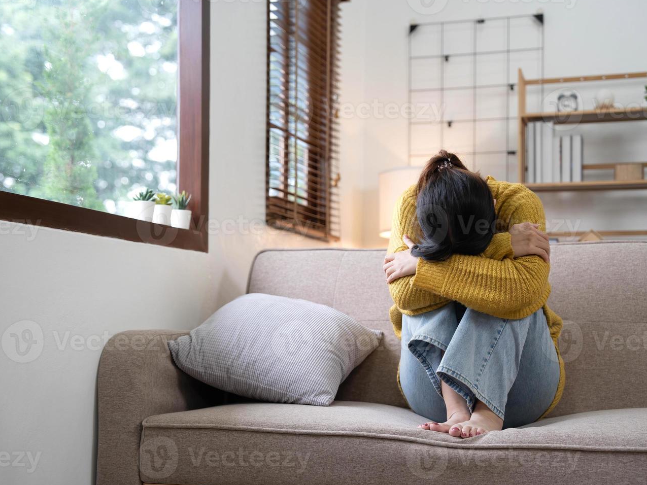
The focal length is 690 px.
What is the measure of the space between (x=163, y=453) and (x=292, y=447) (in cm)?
29

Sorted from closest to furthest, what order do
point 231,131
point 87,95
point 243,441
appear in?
1. point 243,441
2. point 87,95
3. point 231,131

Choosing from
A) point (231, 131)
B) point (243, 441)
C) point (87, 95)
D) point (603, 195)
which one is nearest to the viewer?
point (243, 441)

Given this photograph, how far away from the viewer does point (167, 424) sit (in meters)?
1.48

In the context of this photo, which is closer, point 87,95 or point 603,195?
point 87,95

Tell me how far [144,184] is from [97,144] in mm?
239

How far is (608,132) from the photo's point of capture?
3.57 meters

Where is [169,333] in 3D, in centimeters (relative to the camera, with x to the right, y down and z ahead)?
(-39, 23, 172)

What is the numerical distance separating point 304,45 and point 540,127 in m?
1.29

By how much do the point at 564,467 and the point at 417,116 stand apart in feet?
9.38

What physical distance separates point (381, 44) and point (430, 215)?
270cm

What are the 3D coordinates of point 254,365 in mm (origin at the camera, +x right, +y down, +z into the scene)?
(-166, 295, 1651)

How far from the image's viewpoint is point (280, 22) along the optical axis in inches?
112

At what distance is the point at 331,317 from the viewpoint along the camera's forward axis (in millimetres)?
1784

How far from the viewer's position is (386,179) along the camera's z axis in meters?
3.52

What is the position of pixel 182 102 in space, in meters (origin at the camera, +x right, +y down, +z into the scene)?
(-0.45, -0.45, 2.18)

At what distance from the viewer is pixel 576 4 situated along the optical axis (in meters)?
3.64

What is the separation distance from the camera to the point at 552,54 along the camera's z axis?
3.68m

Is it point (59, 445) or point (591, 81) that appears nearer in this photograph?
point (59, 445)

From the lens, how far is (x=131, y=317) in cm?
176

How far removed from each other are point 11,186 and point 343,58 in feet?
8.05

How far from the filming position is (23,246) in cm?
139

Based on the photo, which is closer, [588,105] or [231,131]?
[231,131]
